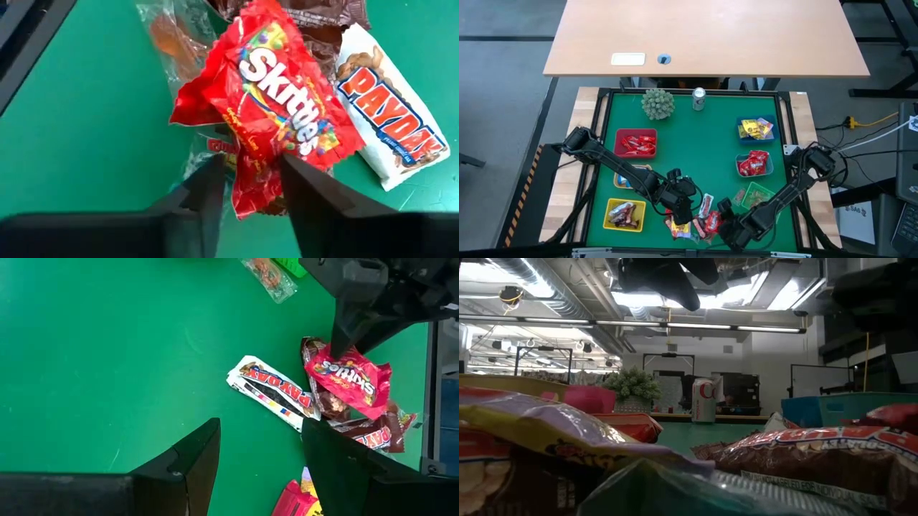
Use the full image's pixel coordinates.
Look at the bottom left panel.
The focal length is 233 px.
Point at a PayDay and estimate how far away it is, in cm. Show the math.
Location: (276, 393)
Edge pixels: (266, 407), (287, 377)
Apparent size = sqrt((287 - 266)^2 + (407 - 377)^2) = 37 px
Real size: about 3.7 cm
Distance from the camera = focal length * real size / apparent size = 233 * 3.7 / 37 = 23.3 cm
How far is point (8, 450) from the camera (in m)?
0.217
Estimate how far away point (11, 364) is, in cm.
23.9
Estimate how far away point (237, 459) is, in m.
0.227
